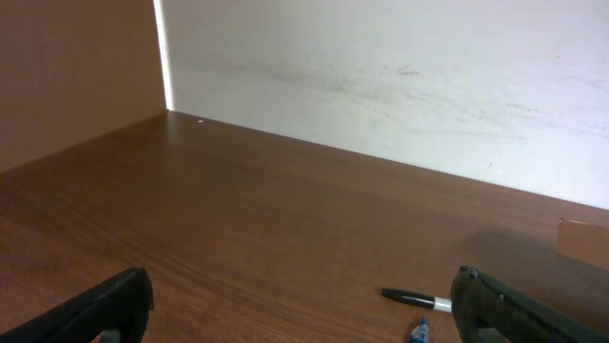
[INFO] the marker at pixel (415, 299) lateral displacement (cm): 11.1 to the right
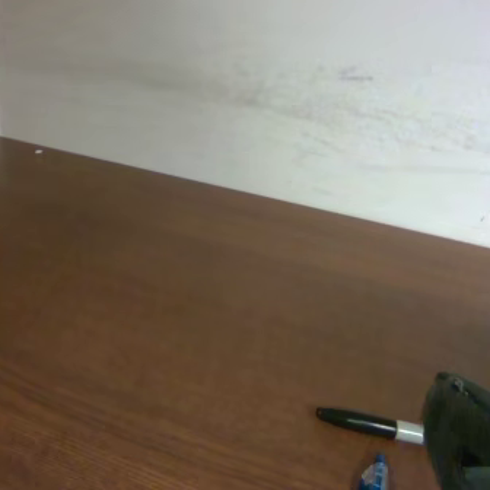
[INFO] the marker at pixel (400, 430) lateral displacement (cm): 13.1 to the right
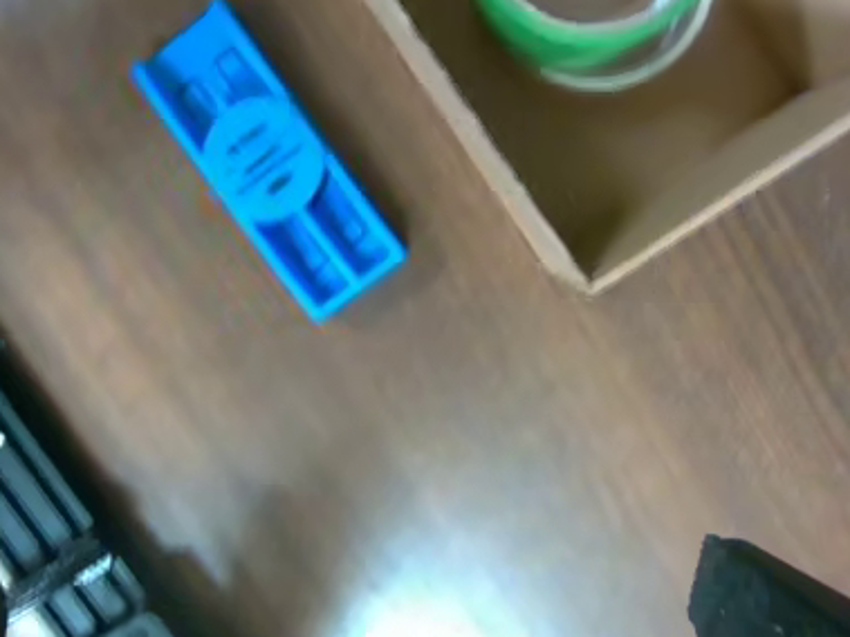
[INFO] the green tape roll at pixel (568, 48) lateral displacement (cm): 8.4 to the right
